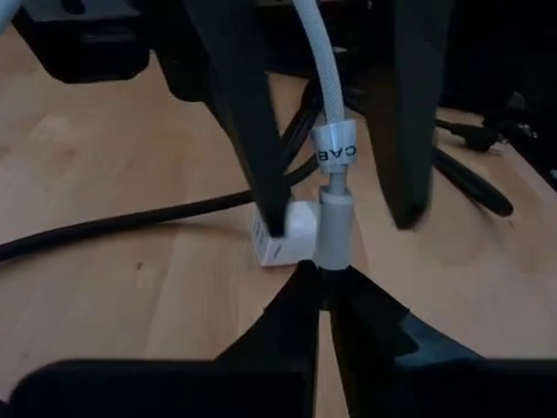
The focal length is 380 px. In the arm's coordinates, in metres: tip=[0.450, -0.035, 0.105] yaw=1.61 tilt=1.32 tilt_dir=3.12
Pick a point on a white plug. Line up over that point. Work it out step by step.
White plug: at (331, 261)
Spot straight below the gripper: (321, 278)
Error right in the picture ≈ -0.001 m
Error up in the picture ≈ -0.005 m (as if seen from straight overhead; perspective puts the point's pixel above the landing spot)
Picture right, in the arm's axes = (cos(yaw), sin(yaw)) = (cos(1.61), sin(1.61)) = (-0.039, 0.999)
Picture up, in the arm's axes = (-sin(yaw), cos(yaw)) = (-0.999, -0.039)
Move = error right × picture right + error up × picture up = -0.001 × (-0.039, 0.999) + (-0.005) × (-0.999, -0.039) = (0.005, -0.001) m
Target = tip + move = (0.450, -0.035) + (0.005, -0.001) = (0.455, -0.036) m
Length of the move = √(0.005² + (-0.001)²) = 0.005 m
Already lined up (within 0.02 m)? 0.005 < 0.02, so yes
